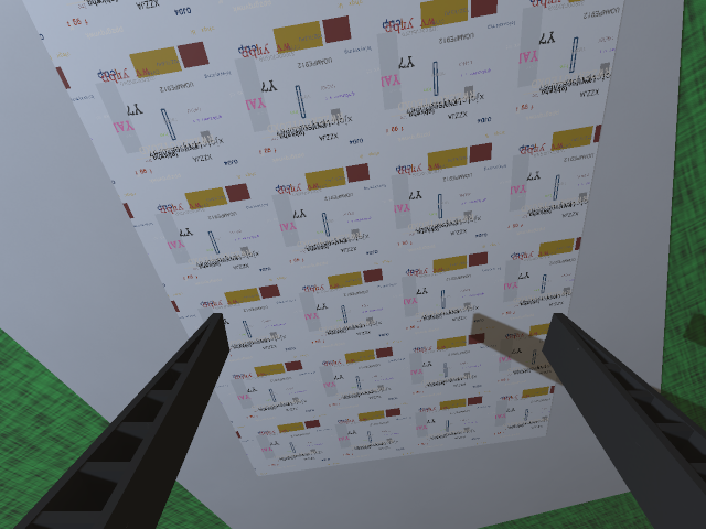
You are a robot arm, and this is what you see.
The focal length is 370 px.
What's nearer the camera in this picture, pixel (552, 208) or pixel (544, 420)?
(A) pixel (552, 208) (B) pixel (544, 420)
A
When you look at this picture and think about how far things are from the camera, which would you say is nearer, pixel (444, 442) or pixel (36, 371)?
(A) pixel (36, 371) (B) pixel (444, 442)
A
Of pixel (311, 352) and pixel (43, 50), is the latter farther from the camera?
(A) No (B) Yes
A
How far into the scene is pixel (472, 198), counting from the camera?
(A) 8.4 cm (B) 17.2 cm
B
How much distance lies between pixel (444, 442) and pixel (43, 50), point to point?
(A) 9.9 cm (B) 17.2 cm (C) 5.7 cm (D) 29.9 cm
D
